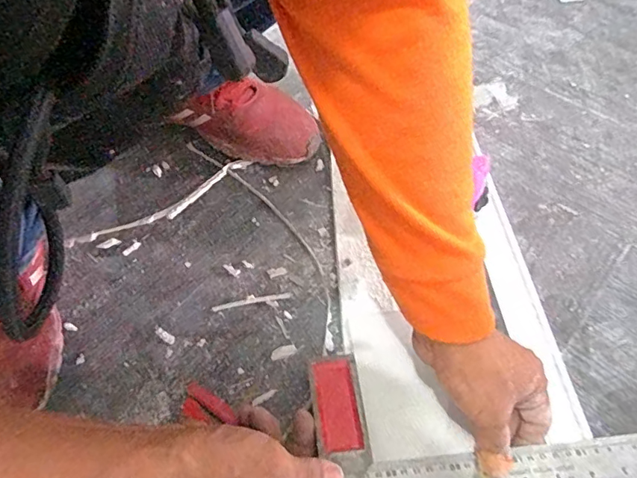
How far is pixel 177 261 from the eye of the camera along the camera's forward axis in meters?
0.500

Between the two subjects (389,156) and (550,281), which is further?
(550,281)

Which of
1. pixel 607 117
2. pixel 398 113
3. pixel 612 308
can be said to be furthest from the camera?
pixel 607 117

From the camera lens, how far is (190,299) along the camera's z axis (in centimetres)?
47.8

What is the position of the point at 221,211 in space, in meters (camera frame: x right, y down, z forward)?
(-0.111, -0.030, 0.537)

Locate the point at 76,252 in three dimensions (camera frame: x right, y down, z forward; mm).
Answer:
(-261, 14, 495)

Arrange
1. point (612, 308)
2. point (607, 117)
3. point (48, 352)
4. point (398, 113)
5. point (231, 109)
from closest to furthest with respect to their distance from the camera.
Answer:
point (398, 113), point (48, 352), point (612, 308), point (231, 109), point (607, 117)

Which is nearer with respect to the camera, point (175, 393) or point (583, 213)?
point (175, 393)

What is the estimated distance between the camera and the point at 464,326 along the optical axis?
32.6 cm

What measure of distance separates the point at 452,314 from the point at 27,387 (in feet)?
1.178

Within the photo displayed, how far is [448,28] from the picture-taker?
0.247 meters

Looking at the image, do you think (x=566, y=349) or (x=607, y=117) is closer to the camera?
(x=566, y=349)

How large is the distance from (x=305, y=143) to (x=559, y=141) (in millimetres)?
297

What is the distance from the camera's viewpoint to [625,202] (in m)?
0.548

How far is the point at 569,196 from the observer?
21.68 inches

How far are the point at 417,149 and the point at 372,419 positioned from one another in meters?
0.235

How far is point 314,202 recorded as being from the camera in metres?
0.544

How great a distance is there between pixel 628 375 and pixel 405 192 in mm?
312

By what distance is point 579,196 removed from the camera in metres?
0.550

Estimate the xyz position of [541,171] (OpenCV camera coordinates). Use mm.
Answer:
(247, -75, 570)

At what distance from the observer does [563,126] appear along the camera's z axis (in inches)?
23.81

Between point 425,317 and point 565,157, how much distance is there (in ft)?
1.152

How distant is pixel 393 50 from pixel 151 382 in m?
0.349
